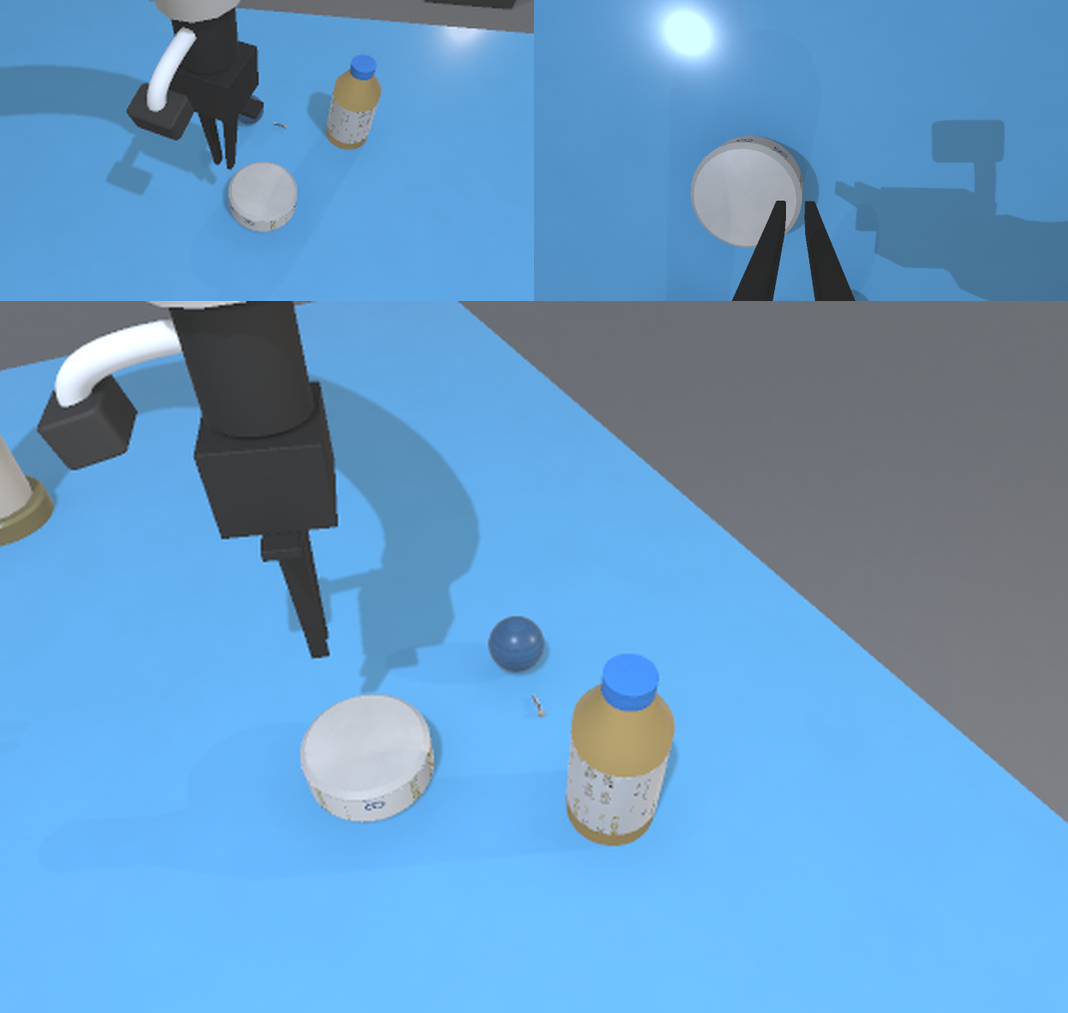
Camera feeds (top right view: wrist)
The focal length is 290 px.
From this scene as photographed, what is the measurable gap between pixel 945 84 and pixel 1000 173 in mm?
90

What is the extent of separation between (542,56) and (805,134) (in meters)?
0.220

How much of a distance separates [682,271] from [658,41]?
0.664 ft

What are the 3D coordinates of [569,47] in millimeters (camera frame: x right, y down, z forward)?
(-183, -82, 231)

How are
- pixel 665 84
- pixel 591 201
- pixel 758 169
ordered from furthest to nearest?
pixel 591 201 → pixel 665 84 → pixel 758 169

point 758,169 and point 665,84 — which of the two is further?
point 665,84

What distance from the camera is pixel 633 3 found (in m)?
0.222

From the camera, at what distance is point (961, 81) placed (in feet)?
0.748

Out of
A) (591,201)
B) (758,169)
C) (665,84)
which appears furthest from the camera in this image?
(591,201)

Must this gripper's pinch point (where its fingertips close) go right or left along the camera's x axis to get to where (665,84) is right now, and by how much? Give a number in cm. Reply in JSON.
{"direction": "left", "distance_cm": 10.6}

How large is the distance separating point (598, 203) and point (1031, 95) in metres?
0.373

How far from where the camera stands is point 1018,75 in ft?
0.740

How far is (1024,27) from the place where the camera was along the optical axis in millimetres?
218

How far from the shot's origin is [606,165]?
0.828 ft

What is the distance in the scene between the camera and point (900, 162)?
24.4cm

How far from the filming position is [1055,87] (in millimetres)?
227

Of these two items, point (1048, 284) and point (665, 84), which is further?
point (1048, 284)

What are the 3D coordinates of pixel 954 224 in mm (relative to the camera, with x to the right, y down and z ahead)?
(133, 64, 255)

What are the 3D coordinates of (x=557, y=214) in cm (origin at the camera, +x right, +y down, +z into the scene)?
(-22.1, 5.8, 26.5)

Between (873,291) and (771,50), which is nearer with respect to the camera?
(771,50)

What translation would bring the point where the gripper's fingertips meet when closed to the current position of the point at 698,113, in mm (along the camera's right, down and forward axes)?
(-81, -63, 79)

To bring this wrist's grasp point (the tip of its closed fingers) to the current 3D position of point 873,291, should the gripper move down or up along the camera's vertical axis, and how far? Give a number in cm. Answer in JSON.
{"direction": "down", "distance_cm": 9.8}

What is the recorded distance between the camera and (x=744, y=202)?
21.9 centimetres

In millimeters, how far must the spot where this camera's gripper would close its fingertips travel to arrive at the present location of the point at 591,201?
209

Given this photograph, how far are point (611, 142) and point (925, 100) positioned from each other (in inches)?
10.30

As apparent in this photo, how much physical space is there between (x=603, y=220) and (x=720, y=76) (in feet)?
0.560

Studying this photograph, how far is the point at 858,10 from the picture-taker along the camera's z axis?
8.62 inches
